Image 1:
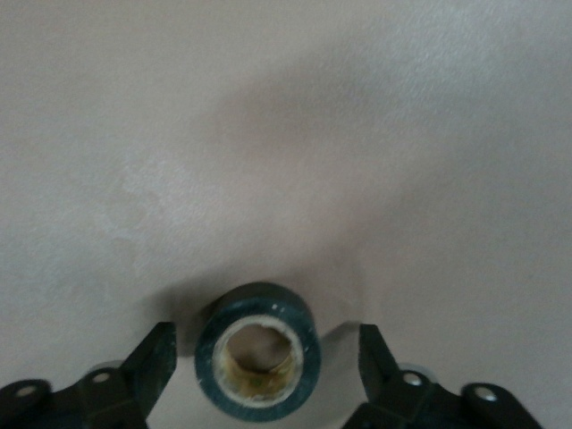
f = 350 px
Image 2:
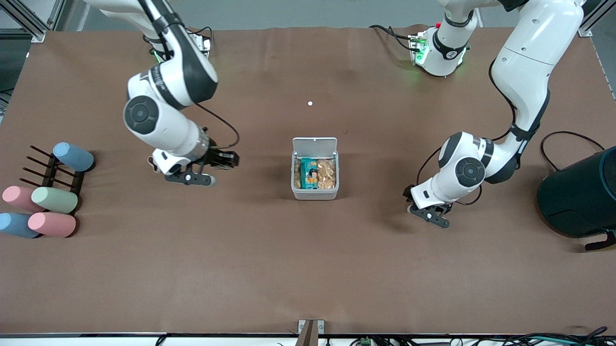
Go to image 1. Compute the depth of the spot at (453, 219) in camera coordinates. About 14.5 centimetres.
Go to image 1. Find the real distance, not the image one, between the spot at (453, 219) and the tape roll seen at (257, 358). About 10.4 centimetres.
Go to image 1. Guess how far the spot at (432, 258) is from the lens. About 14.8 centimetres.
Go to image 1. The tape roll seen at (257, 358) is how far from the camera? About 15.3 centimetres.
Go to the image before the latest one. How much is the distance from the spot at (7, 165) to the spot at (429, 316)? About 18.8 centimetres.
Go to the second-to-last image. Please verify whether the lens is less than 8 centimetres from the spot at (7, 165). No.
